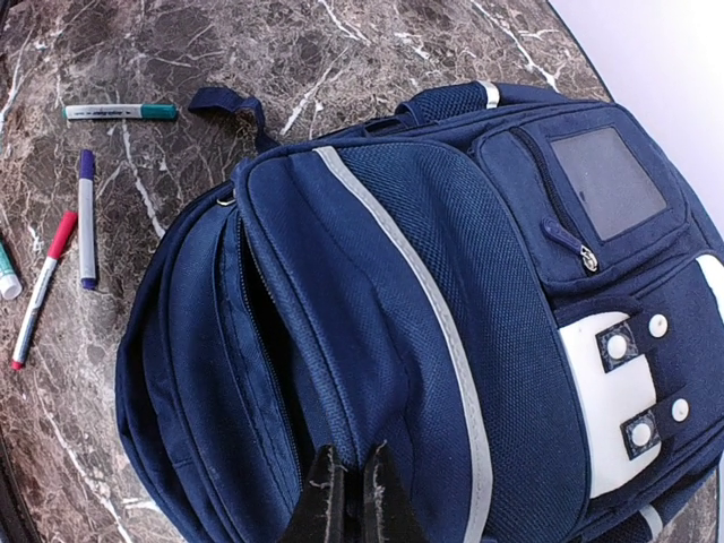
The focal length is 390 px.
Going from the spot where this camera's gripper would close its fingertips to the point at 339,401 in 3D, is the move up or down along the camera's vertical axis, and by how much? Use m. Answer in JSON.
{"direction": "up", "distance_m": 0.022}

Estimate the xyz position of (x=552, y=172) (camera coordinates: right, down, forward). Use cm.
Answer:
(13.2, -6.5, 22.6)

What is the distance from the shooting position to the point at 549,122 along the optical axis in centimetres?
23.7

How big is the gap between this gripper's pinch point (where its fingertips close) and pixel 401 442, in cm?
2.4

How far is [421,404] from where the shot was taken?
4.74 inches

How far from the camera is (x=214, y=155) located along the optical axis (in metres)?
0.292

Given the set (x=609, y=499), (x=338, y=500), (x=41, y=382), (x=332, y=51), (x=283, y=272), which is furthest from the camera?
(x=332, y=51)

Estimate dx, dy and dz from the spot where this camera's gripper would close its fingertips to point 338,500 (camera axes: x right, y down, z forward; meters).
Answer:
(-0.003, -0.004, -0.021)

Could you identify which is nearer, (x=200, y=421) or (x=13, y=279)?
(x=200, y=421)

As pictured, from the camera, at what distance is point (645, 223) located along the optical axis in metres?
0.217

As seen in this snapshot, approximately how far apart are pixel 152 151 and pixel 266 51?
13.9 centimetres

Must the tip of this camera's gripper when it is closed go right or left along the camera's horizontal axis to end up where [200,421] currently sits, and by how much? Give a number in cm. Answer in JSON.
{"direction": "left", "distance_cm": 6.6}

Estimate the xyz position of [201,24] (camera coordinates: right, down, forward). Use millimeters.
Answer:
(-151, -248, 317)

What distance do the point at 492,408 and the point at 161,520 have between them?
0.839ft

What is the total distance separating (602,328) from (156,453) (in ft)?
0.867

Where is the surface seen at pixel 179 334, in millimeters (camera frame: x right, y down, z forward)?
(-77, 28, 161)

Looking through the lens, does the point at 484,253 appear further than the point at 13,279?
No

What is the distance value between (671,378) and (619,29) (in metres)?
0.412

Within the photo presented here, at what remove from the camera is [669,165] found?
8.89 inches

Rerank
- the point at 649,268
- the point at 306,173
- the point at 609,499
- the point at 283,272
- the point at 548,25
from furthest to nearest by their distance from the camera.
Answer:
the point at 548,25, the point at 649,268, the point at 609,499, the point at 306,173, the point at 283,272

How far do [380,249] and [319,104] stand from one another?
0.225 metres

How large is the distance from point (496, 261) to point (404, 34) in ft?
0.934

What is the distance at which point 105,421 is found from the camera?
0.792 feet

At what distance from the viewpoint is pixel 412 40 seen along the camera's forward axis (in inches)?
13.33

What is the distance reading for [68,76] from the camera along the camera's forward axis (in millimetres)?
291

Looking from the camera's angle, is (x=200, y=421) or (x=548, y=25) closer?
(x=200, y=421)

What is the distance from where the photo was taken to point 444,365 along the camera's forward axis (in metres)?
0.123
